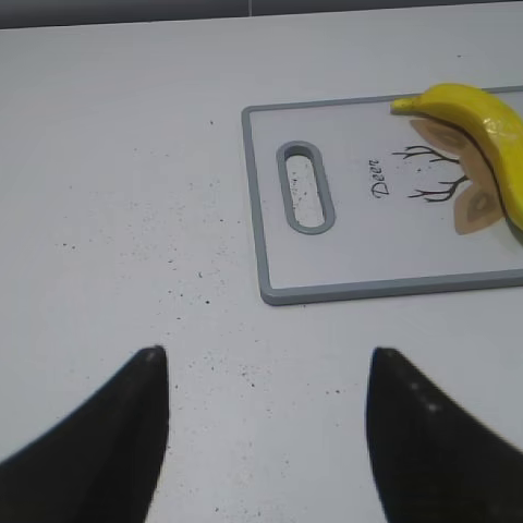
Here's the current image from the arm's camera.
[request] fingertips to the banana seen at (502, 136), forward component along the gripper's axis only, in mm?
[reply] 347 millimetres from the fingertips.
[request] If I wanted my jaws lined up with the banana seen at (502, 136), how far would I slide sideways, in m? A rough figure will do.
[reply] 0.20 metres right, approximately.
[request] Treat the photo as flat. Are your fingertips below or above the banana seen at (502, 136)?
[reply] In the photo, the fingertips are below the banana seen at (502, 136).
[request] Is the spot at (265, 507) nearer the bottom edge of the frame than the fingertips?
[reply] Yes.
